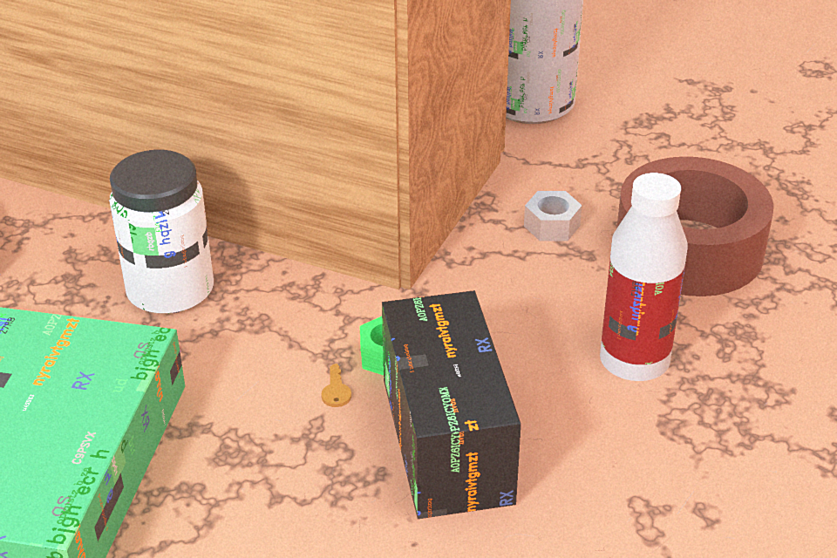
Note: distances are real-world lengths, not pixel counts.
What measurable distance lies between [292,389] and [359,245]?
0.430 feet

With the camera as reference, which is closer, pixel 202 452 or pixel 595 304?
pixel 202 452

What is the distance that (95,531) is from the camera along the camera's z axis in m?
0.801

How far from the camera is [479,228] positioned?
1078 mm

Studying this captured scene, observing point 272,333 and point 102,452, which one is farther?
point 272,333

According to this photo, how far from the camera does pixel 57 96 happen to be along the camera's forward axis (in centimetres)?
105.0

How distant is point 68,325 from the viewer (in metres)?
0.908

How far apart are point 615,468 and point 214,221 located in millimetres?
375

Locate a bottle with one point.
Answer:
[644, 282]

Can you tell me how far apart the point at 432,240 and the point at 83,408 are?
1.014 ft

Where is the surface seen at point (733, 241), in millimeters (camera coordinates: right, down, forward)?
(227, -27, 986)

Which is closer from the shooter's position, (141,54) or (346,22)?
(346,22)

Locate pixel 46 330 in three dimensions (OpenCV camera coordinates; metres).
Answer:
(-0.245, 0.034, 0.904)

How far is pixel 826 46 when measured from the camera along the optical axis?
1.299 metres

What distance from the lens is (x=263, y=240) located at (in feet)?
3.441

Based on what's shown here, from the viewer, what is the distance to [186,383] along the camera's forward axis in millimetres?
942

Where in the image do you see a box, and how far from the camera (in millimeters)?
[450,404], 821 millimeters

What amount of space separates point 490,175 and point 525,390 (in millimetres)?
256

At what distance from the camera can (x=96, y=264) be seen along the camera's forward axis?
1045 mm
